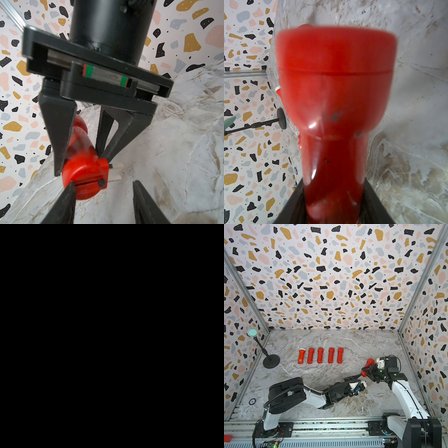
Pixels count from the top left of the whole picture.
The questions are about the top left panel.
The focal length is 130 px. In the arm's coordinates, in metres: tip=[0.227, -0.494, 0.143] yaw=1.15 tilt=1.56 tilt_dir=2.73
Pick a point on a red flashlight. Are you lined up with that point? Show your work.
Red flashlight: pixel (83, 169)
Going straight down, the gripper lands at: (103, 187)
Offset right in the picture ≈ -0.006 m
Offset up in the picture ≈ 0.005 m
Picture right, in the arm's axes = (cos(yaw), sin(yaw)) = (cos(1.15), sin(1.15)) = (0.408, 0.913)
Picture up, in the arm's axes = (-sin(yaw), cos(yaw)) = (-0.913, 0.408)
Move = offset right · picture right + offset up · picture up = -0.006 · (0.408, 0.913) + 0.005 · (-0.913, 0.408) = (-0.007, -0.003) m
Target = tip + move = (0.227, -0.494) + (-0.007, -0.003) = (0.220, -0.497) m
Length of the move = √((-0.007)² + (-0.003)²) = 0.008 m
Lined up (within 0.02 m)? 0.008 < 0.02, so yes
